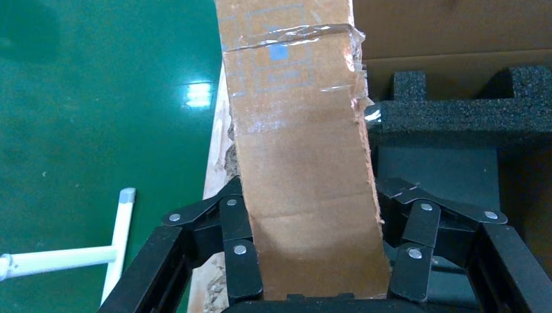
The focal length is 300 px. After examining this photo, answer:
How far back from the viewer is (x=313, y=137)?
11.5cm

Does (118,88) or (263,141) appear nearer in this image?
(263,141)

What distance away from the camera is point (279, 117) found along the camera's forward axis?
11.5 cm

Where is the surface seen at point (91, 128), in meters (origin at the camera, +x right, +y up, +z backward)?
(-0.331, 0.050, -0.546)

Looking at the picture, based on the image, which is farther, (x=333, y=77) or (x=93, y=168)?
(x=93, y=168)

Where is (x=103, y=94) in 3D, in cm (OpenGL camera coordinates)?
(-30.9, 11.1, -54.7)

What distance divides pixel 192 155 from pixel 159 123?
83mm

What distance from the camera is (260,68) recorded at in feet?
0.38

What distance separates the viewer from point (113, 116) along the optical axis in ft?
1.76

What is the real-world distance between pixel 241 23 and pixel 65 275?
615mm

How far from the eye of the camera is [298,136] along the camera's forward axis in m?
0.12

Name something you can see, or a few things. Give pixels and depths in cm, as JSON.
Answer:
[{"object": "box", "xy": [301, 162], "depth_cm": 11.6}]

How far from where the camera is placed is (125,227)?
1.625ft

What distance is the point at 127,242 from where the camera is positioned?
1.646 feet

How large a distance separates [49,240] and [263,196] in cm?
60.1

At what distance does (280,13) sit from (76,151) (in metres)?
0.57

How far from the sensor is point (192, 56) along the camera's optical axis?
1.665 feet
